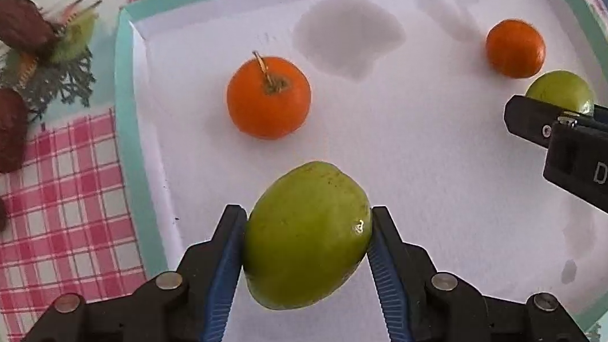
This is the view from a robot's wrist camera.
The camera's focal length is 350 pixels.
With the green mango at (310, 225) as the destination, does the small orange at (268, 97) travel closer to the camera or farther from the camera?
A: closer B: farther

A

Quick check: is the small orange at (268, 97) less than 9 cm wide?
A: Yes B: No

A

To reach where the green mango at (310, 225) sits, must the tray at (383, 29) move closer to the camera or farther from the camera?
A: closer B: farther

A

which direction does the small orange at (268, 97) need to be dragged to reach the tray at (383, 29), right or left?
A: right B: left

A

